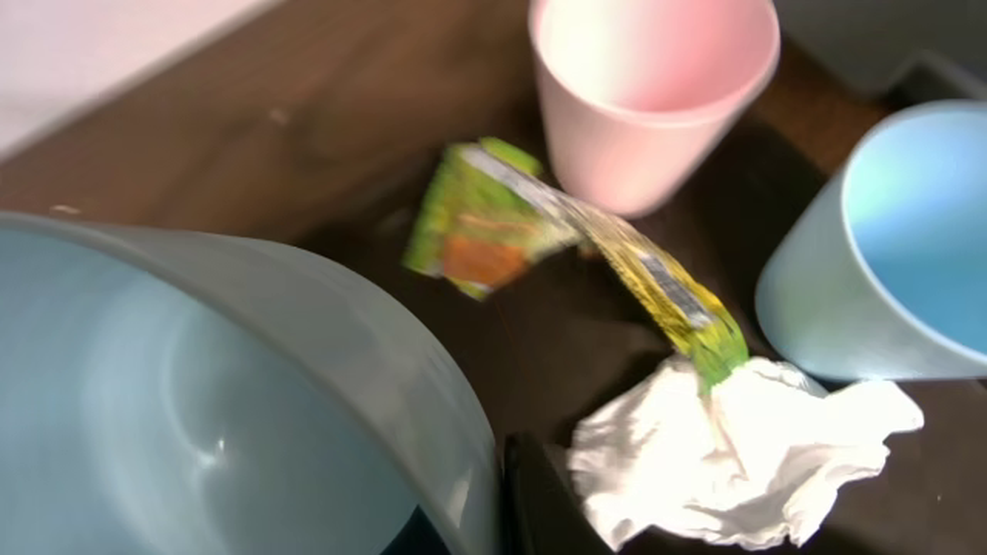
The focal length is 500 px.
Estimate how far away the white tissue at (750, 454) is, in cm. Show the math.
Actual size ≈ 10.8 cm
Opposite edges: (569, 454), (887, 454)
Size in the image = 887 - 569 = 318 px
Distance from the camera = focal length · actual size / size in the image = 500 · 10.8 / 318 = 17.0 cm
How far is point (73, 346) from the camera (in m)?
0.120
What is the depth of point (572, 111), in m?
0.157
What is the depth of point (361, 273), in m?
0.226
